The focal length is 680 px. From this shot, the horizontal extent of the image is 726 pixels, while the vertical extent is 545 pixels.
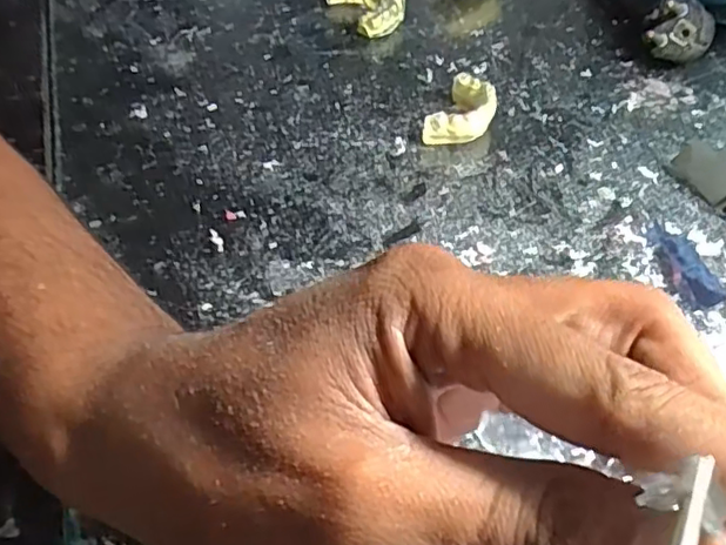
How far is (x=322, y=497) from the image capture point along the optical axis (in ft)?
0.40

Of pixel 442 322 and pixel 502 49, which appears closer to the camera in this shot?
pixel 442 322

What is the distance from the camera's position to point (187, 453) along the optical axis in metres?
0.14

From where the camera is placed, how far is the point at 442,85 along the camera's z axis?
376mm

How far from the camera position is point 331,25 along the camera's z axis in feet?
1.38

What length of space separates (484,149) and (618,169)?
0.224ft

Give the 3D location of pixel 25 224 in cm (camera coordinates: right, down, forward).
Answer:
(-9.8, -1.4, 21.3)

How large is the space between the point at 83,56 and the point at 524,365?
0.35m

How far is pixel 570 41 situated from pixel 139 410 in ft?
1.17

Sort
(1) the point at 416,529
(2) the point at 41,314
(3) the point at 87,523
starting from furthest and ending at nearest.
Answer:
1. (3) the point at 87,523
2. (2) the point at 41,314
3. (1) the point at 416,529

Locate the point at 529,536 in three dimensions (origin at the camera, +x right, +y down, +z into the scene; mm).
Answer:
(31, 48, 120)

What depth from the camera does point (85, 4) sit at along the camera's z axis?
428 mm

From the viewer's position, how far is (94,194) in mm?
315

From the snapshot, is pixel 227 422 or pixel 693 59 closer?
pixel 227 422

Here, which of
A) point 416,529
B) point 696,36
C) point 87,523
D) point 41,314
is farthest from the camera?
point 696,36

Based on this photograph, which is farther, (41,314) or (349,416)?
(41,314)

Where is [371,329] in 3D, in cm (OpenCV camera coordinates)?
(0.2, 1.1, 13.3)

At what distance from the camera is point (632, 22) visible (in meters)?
0.42

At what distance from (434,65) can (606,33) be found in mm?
122

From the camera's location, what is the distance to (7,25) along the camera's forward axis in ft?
1.35

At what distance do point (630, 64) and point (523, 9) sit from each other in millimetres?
85

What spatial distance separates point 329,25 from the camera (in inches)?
16.52

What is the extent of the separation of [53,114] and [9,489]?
0.656 feet
